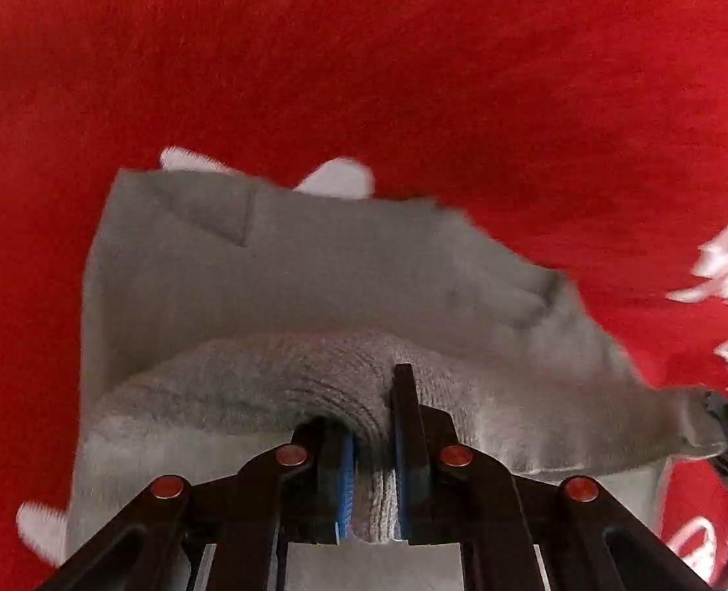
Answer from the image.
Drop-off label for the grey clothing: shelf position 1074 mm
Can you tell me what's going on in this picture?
A black gripper is pinching part of a grey piece of clothing that lies on a red cloth with white markings.
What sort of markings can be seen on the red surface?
White patches and shapes
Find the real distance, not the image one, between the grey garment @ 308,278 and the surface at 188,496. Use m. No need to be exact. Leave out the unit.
0.12
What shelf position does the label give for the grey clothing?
The label gives a shelf position of 1074 mm.
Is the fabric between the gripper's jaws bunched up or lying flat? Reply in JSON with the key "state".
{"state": "bunched up"}
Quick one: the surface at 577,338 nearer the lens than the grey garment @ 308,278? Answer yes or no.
No.
